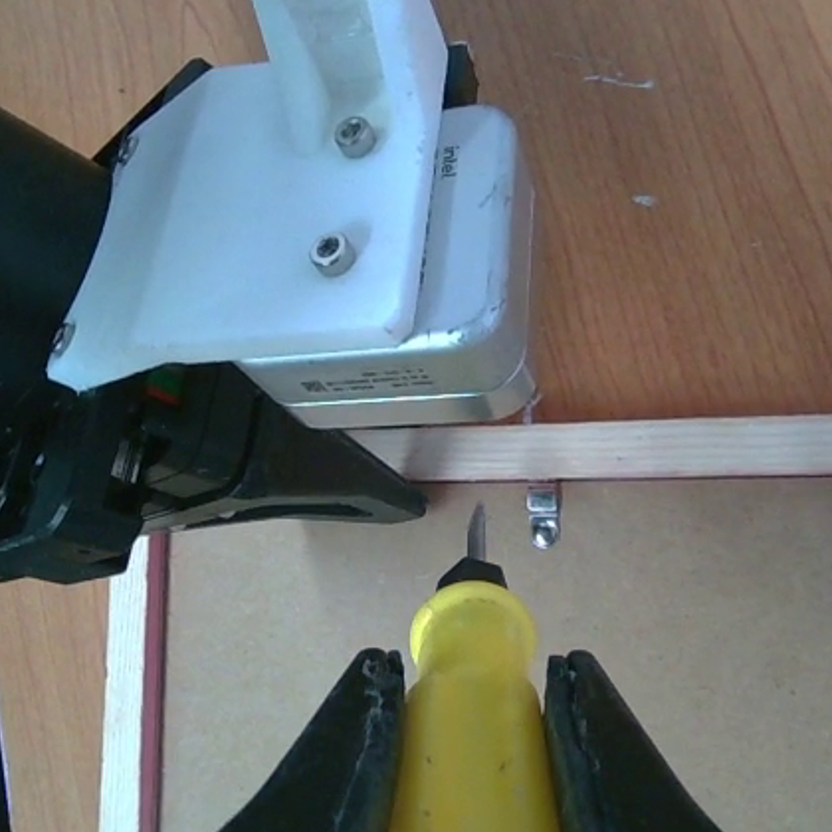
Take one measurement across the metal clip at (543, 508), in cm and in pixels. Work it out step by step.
Real span ≈ 1.8 cm
Edges: (543, 484), (543, 549)
Span in the image = 549 − 484 = 65 px
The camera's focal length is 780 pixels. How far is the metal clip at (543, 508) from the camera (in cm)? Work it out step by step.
Depth = focal length × real span / span in the image = 780 × 1.8 / 65 = 21.6 cm
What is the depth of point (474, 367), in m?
0.101
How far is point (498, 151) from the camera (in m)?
0.103
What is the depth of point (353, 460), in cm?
17.5
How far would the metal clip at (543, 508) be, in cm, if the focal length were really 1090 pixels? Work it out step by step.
Depth = focal length × real span / span in the image = 1090 × 1.8 / 65 = 30.2 cm
